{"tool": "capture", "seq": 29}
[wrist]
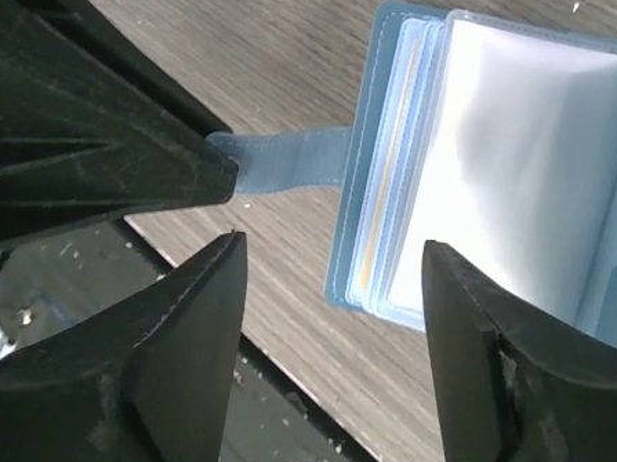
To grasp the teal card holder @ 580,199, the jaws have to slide right.
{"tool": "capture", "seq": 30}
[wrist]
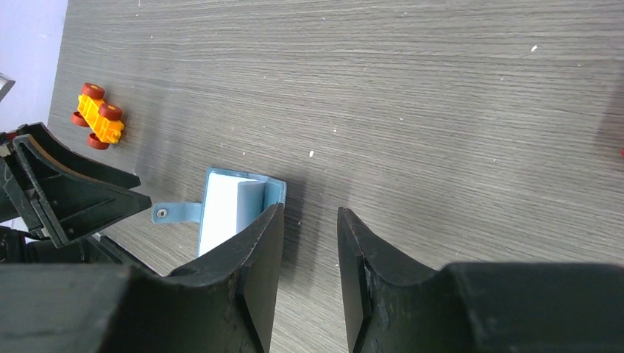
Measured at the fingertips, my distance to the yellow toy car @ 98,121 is 42.5 centimeters.
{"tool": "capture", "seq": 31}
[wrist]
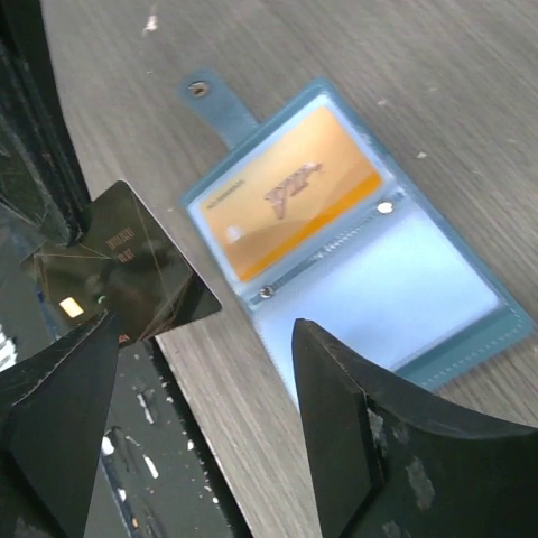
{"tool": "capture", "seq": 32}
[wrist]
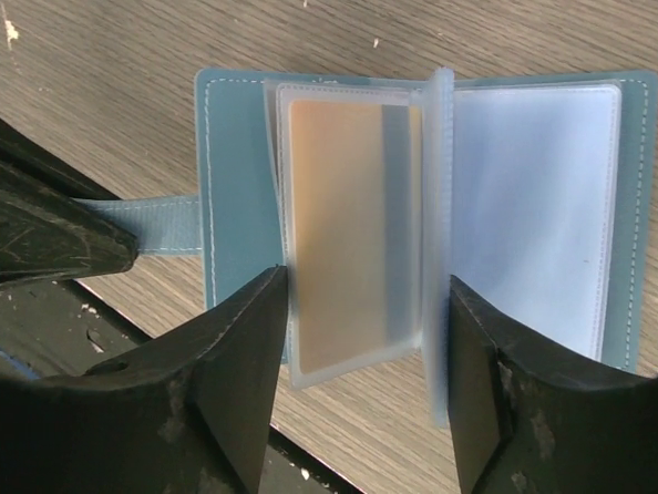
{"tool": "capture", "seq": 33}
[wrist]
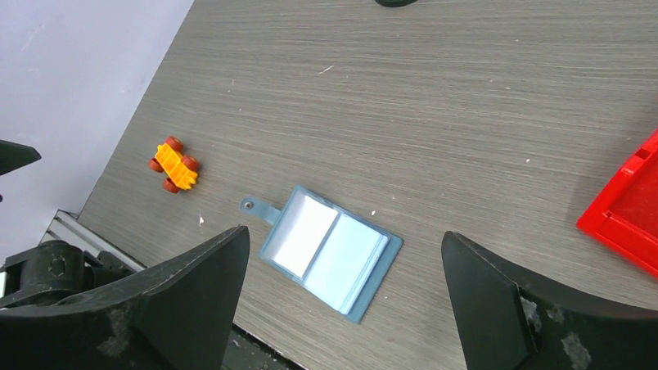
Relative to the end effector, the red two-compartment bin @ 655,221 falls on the right.
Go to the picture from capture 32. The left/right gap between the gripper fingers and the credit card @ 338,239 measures 0.6 centimeters left.
